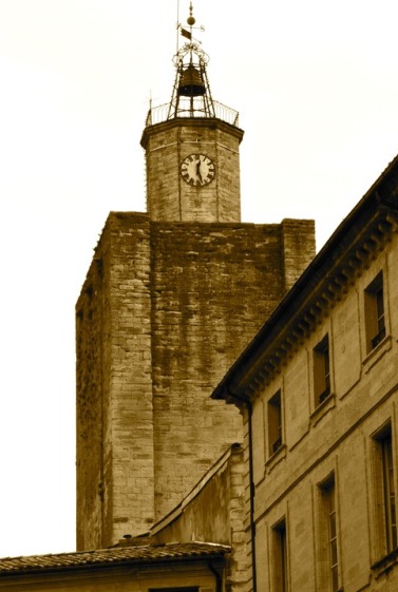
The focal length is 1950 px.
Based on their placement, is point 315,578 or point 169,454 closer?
point 315,578

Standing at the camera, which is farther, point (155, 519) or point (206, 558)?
point (155, 519)

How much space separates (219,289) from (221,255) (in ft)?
4.20

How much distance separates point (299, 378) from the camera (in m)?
34.9

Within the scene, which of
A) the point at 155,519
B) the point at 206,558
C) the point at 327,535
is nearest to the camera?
the point at 327,535

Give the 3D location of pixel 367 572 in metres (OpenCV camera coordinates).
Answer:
(2.62, 4.30, 30.22)

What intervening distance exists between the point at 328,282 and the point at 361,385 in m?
2.36

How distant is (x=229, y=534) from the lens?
1718 inches

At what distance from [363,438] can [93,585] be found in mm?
14156

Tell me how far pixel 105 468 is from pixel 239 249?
8.46m

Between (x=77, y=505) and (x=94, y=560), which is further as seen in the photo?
(x=77, y=505)

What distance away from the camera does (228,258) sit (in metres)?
64.1

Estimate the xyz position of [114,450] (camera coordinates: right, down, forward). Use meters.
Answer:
(-2.65, 4.83, 61.03)

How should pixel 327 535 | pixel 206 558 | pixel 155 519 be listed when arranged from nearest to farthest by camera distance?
1. pixel 327 535
2. pixel 206 558
3. pixel 155 519

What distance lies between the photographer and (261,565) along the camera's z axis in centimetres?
3655

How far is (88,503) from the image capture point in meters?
65.7

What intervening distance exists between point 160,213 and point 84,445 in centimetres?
862

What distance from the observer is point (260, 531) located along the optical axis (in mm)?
36862

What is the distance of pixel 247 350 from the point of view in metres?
37.1

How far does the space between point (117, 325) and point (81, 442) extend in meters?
6.86

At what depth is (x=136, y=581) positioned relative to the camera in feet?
142

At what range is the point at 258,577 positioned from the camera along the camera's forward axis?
121 feet

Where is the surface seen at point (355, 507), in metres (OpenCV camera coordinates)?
(2.49, 3.37, 31.03)
